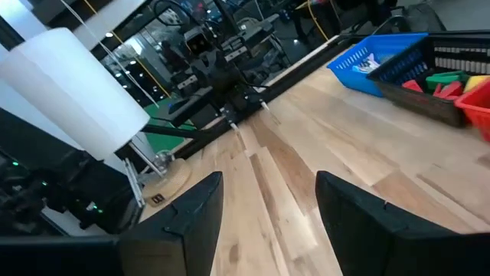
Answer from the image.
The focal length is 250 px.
Which is nearer to the fingertips of the gripper, the black basket at (441, 54) or the red basket at (473, 102)? Answer: The red basket.
